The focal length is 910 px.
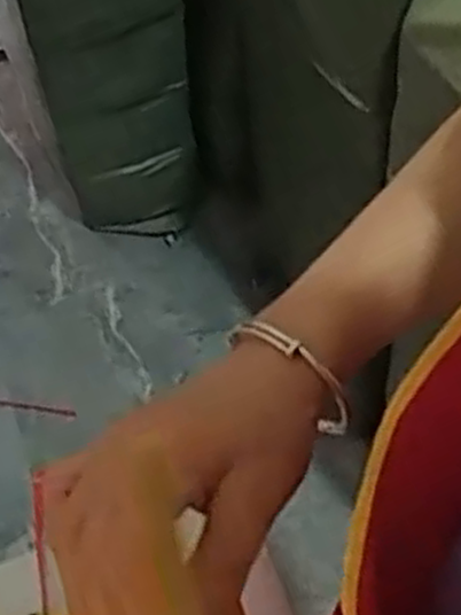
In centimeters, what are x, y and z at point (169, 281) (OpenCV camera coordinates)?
(-11.5, -4.9, 169.9)

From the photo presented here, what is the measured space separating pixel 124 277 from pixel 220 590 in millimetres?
1435

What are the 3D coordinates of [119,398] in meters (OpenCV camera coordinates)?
(-0.190, 0.154, 1.578)

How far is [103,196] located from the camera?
5.574 ft

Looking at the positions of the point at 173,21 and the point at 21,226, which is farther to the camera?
the point at 21,226

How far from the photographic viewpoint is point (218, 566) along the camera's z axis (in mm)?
300

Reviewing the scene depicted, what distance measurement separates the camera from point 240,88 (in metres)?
1.638

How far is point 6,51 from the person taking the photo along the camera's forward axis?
7.277 feet

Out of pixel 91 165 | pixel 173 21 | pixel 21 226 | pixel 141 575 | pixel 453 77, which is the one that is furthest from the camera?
pixel 21 226

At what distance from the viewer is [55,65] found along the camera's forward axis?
54.46 inches

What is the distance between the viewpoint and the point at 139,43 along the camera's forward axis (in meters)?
1.420

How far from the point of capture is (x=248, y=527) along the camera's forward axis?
12.16 inches

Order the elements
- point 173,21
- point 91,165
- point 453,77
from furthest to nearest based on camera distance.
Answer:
1. point 91,165
2. point 173,21
3. point 453,77

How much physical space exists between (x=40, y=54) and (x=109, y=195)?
0.397 meters

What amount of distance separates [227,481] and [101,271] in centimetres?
143.7

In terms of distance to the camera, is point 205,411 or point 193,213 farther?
point 193,213

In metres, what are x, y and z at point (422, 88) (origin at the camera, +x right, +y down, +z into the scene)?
(0.177, -0.200, 0.822)

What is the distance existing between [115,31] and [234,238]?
1.874 ft

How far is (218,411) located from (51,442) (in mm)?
1264

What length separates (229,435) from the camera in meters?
0.315

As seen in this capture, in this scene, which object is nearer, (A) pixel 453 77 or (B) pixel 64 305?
(A) pixel 453 77

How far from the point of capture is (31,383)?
5.234 ft

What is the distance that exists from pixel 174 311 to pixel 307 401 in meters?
1.325
